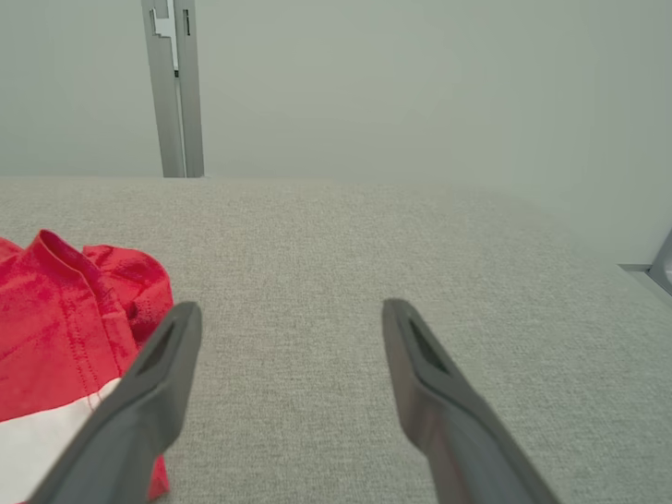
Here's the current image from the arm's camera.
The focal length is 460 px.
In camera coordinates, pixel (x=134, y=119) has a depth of 29 inches.
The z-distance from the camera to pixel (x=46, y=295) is 9 inches.
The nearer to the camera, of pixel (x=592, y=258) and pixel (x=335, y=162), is pixel (x=592, y=258).
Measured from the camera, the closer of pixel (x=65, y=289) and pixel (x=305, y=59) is pixel (x=65, y=289).
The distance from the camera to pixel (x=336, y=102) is 31 inches.
